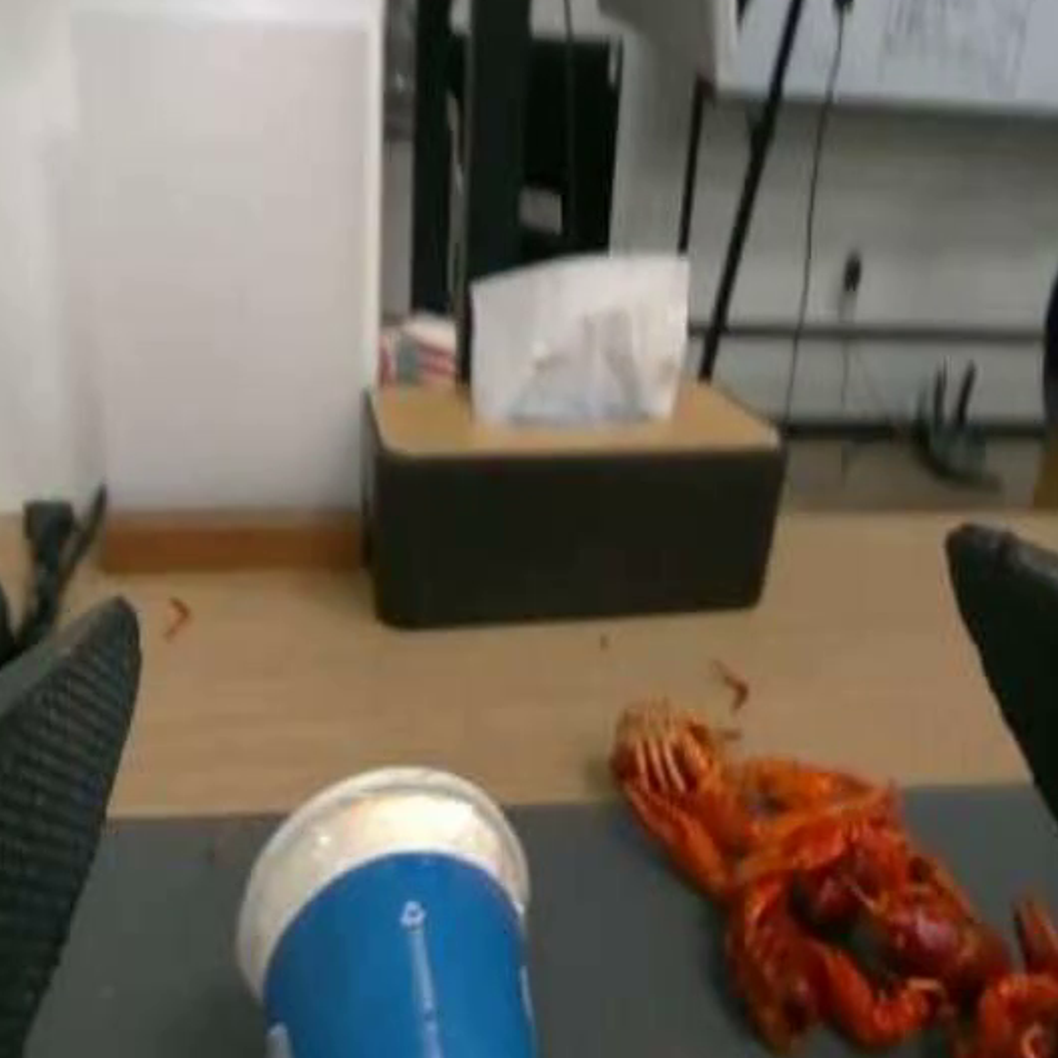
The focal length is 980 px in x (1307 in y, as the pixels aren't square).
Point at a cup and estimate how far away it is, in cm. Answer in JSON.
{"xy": [408, 1002], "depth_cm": 24.6}
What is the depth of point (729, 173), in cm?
262.7
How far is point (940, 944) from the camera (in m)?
0.335
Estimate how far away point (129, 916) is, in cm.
36.6
